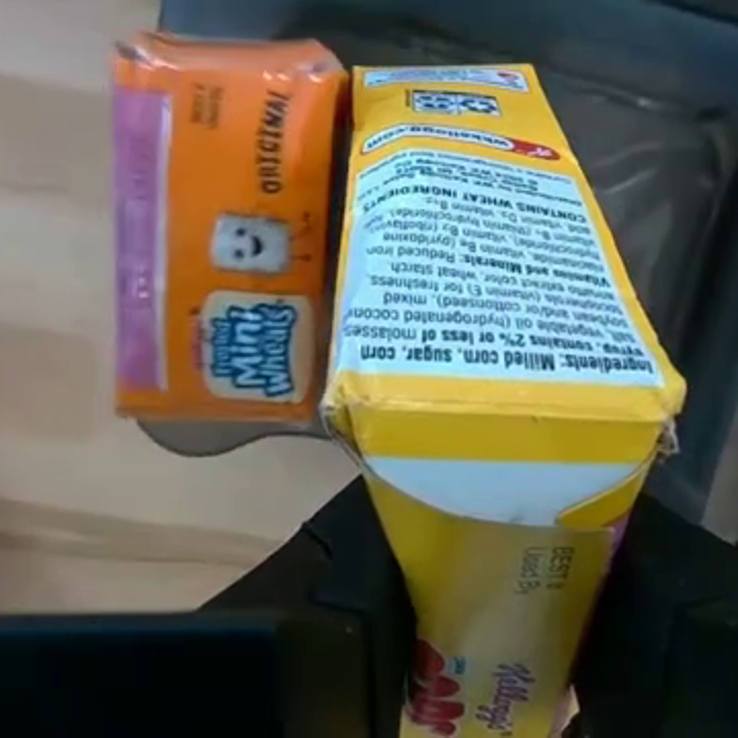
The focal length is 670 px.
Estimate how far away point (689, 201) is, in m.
0.26
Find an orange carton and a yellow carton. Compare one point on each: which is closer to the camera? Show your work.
Orange carton: pixel (222, 103), depth ≈ 11.3 cm
Yellow carton: pixel (505, 390), depth ≈ 6.2 cm
Depths: 6.2 < 11.3
Closer to the camera: yellow carton
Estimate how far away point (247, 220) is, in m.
0.12
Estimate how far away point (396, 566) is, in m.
0.07
